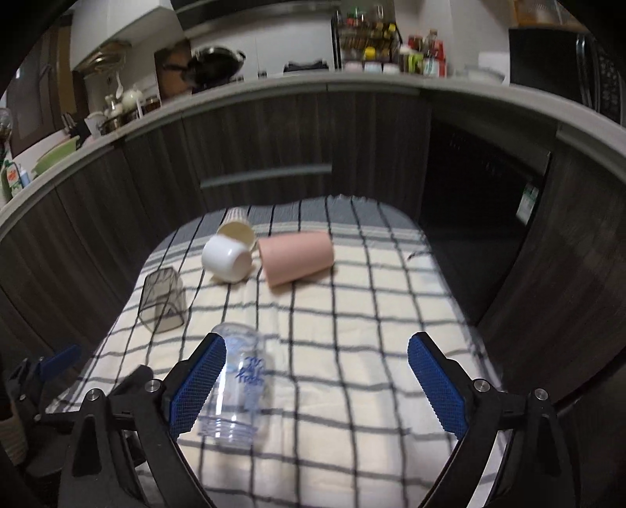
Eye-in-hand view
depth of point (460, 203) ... 65.6 centimetres.
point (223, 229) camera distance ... 38.8 centimetres.
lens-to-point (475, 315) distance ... 61.4 centimetres.
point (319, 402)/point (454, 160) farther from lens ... Point (454, 160).
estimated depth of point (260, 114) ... 74.8 centimetres.
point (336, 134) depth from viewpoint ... 81.5 centimetres.
